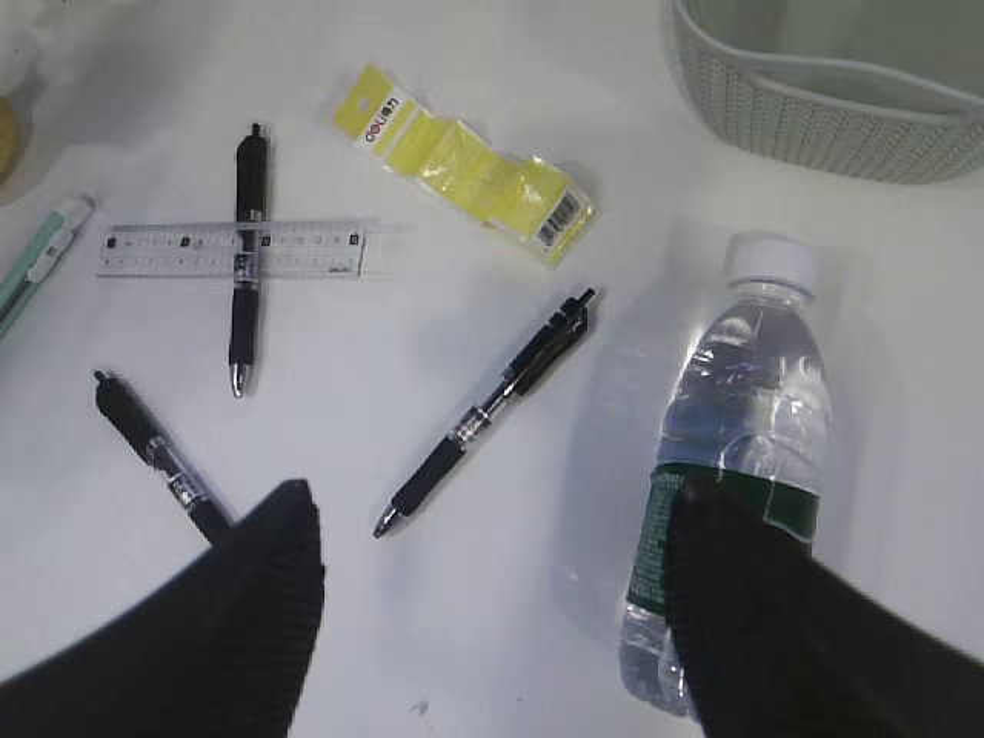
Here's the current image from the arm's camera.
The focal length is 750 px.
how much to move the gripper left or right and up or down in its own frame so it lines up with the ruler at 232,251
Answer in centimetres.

left: 12.5, down: 4.5

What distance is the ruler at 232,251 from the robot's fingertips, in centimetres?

30.5

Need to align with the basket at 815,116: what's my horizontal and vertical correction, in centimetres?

right: 12.6, up: 3.2

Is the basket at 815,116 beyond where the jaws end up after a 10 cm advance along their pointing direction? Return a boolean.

True

